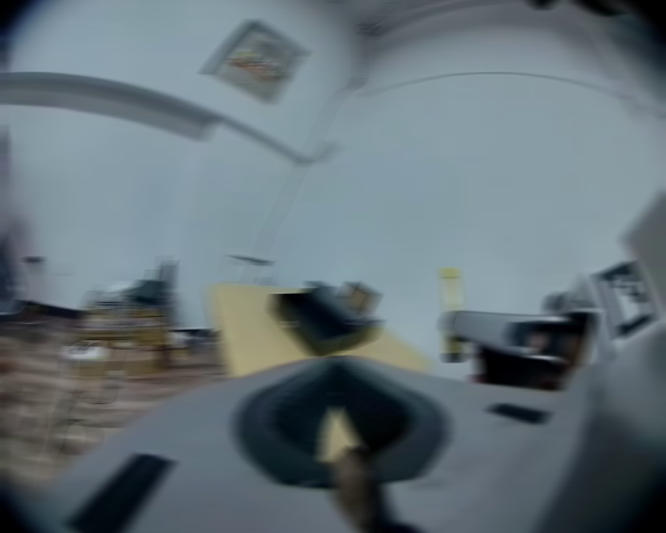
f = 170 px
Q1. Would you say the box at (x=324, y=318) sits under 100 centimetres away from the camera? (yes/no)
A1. Yes.

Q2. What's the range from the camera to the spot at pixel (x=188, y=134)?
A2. About 69 centimetres.

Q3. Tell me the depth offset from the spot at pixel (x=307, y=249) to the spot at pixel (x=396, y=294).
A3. About -41 centimetres.

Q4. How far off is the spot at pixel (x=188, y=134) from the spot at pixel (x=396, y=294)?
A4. About 141 centimetres.

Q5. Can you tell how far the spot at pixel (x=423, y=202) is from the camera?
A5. About 68 centimetres.

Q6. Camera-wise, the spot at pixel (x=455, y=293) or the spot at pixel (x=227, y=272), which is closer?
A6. The spot at pixel (x=455, y=293).

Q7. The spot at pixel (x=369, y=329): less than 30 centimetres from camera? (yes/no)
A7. No.

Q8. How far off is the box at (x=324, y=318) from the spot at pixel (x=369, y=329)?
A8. About 14 centimetres.

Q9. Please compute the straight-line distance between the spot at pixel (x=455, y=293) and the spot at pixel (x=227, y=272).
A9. About 127 centimetres.

